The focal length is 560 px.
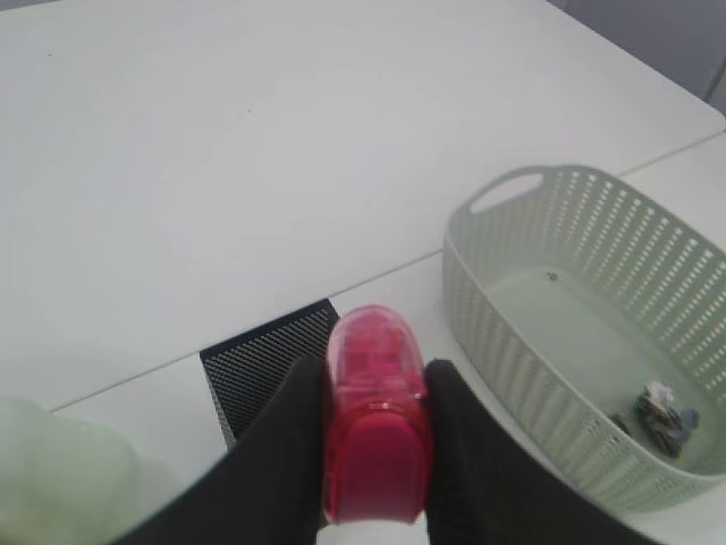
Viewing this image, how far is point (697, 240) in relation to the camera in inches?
14.64

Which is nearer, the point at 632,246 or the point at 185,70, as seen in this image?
the point at 632,246

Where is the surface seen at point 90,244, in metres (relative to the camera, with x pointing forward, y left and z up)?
(0.460, 0.224, 0.007)

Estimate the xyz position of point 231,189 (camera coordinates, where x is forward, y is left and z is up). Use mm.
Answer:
(515, 122, 59)

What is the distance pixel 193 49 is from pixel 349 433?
26.52 inches

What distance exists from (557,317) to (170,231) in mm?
323

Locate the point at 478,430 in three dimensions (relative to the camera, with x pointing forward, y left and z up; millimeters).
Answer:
(88, -18, -28)

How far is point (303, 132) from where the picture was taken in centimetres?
57.8

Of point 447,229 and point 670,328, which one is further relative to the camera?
point 670,328

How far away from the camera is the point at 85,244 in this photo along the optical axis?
0.46 meters

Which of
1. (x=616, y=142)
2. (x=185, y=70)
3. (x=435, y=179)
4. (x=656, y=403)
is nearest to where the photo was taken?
(x=656, y=403)

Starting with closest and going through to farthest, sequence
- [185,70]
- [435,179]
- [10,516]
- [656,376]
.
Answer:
[10,516], [656,376], [435,179], [185,70]

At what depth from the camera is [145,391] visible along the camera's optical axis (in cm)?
37.4

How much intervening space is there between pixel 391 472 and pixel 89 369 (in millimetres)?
348

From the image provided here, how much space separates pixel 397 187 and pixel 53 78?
0.41 m

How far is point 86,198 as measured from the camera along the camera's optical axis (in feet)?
1.63

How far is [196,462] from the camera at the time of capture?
0.34 metres

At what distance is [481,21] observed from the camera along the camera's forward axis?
29.86 inches

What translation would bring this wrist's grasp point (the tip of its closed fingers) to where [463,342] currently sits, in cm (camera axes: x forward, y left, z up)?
(26.7, -6.6, -3.0)

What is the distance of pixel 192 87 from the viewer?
2.038 feet

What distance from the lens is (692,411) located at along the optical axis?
1.172ft

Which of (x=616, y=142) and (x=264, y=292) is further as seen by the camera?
(x=616, y=142)

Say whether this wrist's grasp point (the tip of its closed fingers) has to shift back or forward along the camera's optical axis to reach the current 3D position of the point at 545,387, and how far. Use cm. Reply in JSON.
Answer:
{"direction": "forward", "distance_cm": 18.5}

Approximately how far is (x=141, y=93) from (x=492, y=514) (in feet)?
2.08

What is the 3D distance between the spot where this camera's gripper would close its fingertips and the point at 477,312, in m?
0.23

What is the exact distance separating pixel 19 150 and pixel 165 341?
280mm

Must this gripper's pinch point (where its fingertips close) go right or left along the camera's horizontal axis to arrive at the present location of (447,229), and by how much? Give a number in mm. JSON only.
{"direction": "right", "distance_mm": 51}
